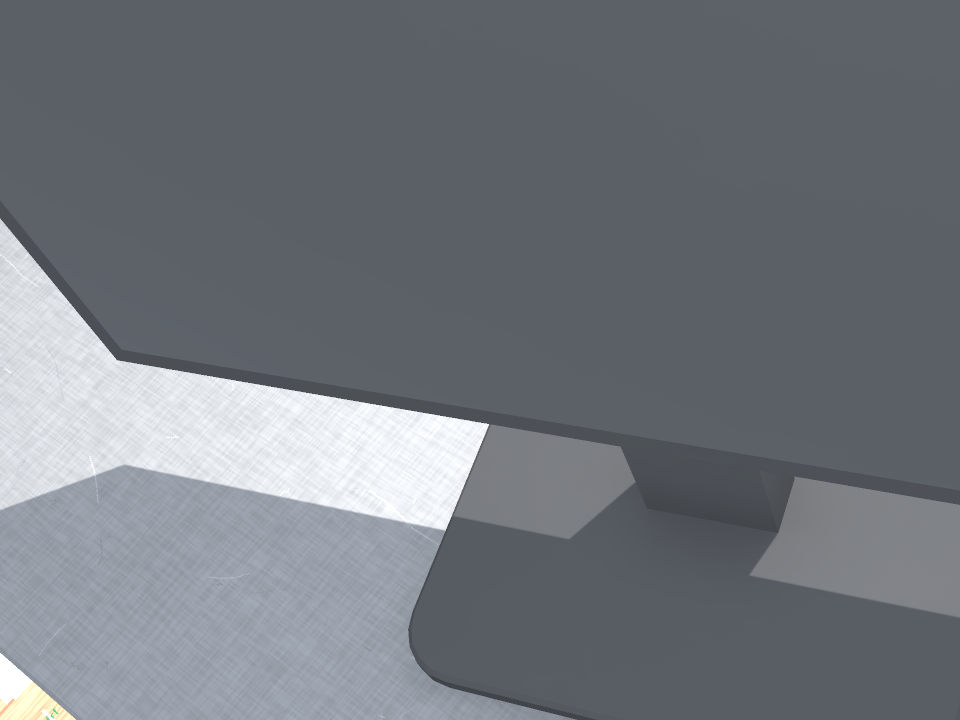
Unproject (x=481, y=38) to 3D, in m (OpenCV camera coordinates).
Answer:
(0.000, -0.085, 0.434)

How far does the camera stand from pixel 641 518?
0.66 metres

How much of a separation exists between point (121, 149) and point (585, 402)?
184mm

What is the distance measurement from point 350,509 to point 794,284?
0.30 m

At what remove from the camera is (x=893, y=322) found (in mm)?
476

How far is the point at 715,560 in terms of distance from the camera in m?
0.64

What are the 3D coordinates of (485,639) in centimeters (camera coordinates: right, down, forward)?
(0.2, 11.1, 65.2)

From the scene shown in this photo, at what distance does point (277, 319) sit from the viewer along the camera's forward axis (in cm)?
61.6

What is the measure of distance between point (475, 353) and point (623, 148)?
149mm

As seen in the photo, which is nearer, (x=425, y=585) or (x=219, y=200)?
(x=219, y=200)

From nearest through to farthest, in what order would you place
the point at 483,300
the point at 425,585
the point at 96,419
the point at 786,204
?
1. the point at 786,204
2. the point at 483,300
3. the point at 425,585
4. the point at 96,419

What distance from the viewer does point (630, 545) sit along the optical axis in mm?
657

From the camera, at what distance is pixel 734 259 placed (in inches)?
18.82

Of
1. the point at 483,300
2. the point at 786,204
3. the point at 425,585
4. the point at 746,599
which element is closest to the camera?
the point at 786,204

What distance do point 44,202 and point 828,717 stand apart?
0.34 m

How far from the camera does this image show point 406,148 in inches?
19.28

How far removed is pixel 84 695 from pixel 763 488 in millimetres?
307

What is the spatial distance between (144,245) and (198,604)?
0.19 metres

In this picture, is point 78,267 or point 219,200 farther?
point 78,267

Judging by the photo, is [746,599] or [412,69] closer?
[412,69]

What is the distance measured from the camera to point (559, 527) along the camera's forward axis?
67.2 centimetres

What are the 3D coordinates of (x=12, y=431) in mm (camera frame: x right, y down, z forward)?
(-230, 35, 805)

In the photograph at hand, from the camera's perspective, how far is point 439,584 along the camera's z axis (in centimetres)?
67.3
